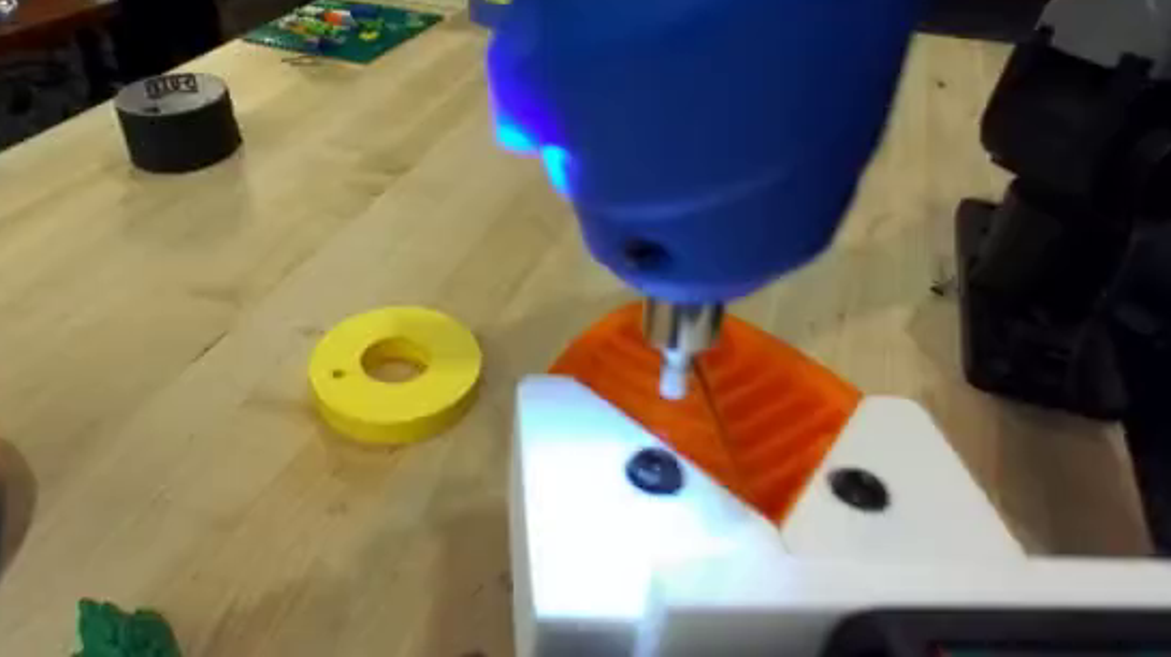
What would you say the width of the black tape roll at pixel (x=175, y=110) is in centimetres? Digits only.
8.2
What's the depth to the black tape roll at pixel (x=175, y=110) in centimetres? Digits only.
59.4
